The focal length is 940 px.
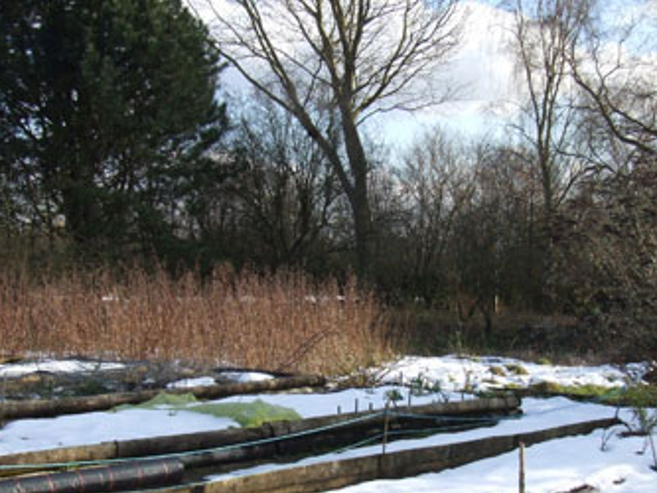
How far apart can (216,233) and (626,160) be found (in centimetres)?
1297

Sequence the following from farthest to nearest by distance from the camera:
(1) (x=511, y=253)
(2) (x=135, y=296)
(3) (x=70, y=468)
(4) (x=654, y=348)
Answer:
(1) (x=511, y=253), (2) (x=135, y=296), (4) (x=654, y=348), (3) (x=70, y=468)

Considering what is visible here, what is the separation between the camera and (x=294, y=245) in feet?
103

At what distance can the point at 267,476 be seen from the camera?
20.0 ft

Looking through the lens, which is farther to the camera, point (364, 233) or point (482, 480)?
point (364, 233)

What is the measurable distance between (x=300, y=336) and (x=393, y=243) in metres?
17.1

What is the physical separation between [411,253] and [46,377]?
20868 millimetres

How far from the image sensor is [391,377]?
12.3 m

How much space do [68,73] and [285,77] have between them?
833 centimetres

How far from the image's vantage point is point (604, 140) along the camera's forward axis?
2755 centimetres

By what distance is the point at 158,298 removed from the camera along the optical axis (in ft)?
45.6

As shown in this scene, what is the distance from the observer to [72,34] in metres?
21.6

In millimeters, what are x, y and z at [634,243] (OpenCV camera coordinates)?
(3794, -37, 11506)

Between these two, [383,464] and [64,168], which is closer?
[383,464]

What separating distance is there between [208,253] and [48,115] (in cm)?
506

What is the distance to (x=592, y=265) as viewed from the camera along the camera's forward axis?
42.1 ft

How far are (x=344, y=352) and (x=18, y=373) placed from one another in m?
4.43

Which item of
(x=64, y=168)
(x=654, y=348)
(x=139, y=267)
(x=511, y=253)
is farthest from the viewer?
(x=511, y=253)

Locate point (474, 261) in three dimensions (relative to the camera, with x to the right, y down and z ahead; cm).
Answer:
(431, 45, 2753)

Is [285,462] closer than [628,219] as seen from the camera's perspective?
Yes

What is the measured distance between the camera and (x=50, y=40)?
21664 mm

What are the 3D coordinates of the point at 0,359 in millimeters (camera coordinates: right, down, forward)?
(-4166, 1459, 12102)

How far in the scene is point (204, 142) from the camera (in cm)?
2499
